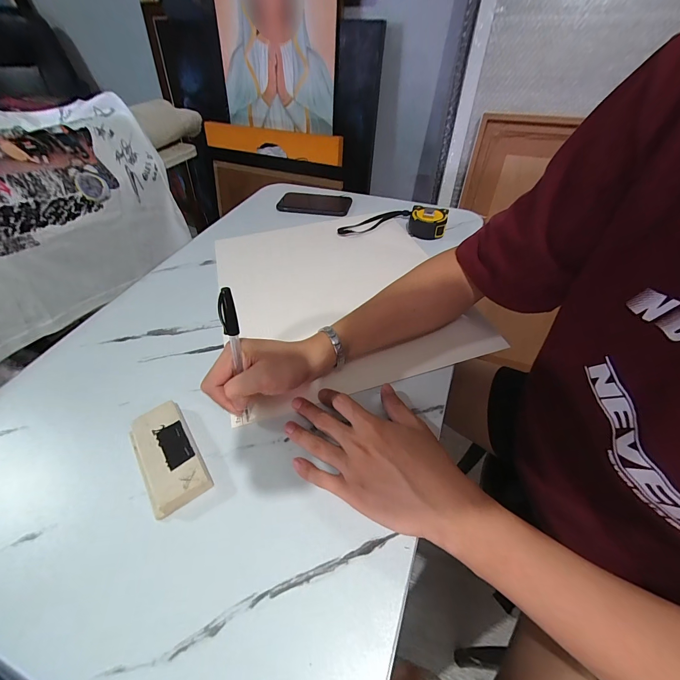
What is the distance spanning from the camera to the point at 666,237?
212mm

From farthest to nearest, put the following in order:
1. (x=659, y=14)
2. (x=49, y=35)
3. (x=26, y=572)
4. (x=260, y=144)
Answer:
(x=49, y=35), (x=260, y=144), (x=659, y=14), (x=26, y=572)

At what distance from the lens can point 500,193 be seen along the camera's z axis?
868mm

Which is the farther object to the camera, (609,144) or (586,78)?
(586,78)

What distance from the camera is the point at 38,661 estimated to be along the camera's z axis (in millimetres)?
225

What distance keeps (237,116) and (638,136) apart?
56.16 inches

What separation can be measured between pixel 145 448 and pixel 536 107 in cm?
108.2

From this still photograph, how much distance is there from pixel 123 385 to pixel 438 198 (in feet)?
3.063

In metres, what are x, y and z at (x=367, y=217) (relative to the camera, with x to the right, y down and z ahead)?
(0.054, -0.242, 0.628)

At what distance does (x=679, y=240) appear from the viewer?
20.7 centimetres

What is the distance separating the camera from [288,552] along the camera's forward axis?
26.3cm

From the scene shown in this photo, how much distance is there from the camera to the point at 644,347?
0.252 metres

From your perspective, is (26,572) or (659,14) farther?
(659,14)

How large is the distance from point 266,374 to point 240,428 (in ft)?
0.269

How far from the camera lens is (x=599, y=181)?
0.227m

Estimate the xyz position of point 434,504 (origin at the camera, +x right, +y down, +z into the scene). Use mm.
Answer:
(73, 127, 246)

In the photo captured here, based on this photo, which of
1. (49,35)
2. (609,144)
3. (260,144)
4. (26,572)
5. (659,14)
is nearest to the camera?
(609,144)

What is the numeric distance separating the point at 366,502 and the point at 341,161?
4.328ft

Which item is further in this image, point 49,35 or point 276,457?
point 49,35

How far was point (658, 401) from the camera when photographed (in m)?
0.242

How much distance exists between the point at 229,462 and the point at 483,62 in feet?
3.471

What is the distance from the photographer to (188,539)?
273mm

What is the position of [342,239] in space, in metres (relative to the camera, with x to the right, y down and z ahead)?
(0.004, -0.186, 0.586)
